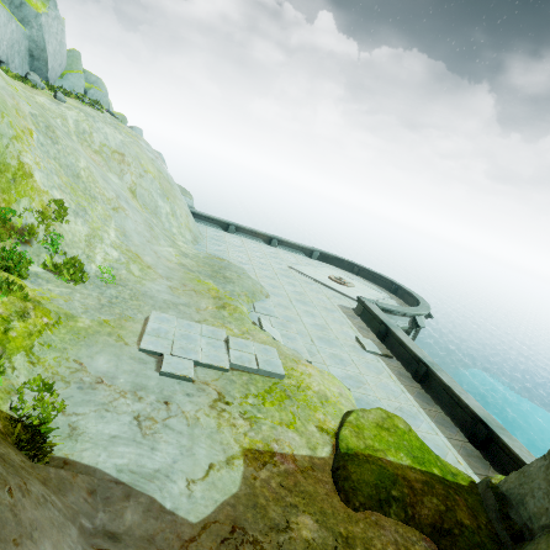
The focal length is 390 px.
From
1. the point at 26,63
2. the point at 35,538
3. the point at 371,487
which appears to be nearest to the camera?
the point at 35,538

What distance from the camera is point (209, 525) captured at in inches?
223

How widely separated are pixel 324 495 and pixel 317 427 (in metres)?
2.12

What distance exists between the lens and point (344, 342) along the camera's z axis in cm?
1740

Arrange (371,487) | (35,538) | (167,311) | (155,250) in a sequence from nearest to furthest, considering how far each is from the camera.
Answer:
(35,538) → (371,487) → (167,311) → (155,250)

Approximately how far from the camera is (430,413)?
44.9 feet

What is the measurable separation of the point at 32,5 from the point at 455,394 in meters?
29.4

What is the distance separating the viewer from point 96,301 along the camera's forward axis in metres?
11.2

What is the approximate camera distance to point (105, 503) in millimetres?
5199

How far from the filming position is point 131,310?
11.6 m

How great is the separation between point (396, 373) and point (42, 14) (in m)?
27.6

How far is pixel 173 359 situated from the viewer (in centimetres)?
958

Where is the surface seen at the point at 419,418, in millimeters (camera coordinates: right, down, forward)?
(4719, 4788, 13021)

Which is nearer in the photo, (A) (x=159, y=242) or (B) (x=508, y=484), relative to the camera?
(B) (x=508, y=484)

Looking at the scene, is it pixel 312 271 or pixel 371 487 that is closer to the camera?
pixel 371 487

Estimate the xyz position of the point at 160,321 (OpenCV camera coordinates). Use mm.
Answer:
(-3386, 1411, 11325)

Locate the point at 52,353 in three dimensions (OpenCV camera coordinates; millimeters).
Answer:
(-4936, 1759, 8250)

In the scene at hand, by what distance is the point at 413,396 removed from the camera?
1453 centimetres

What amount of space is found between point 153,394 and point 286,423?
313 centimetres

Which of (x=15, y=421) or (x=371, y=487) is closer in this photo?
(x=15, y=421)

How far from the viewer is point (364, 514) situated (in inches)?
280

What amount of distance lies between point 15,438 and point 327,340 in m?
13.0

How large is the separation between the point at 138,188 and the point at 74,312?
13723 millimetres
